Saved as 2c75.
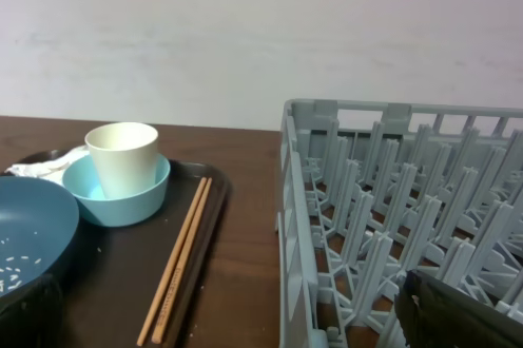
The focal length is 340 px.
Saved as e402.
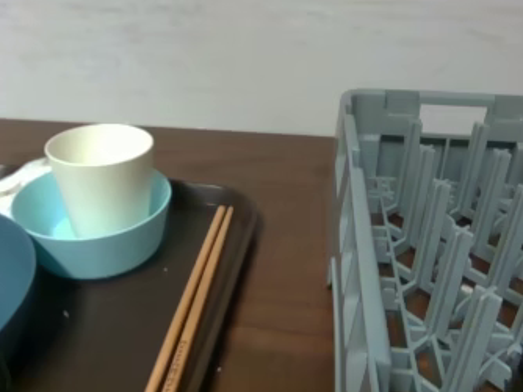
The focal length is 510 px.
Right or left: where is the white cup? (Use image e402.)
Left

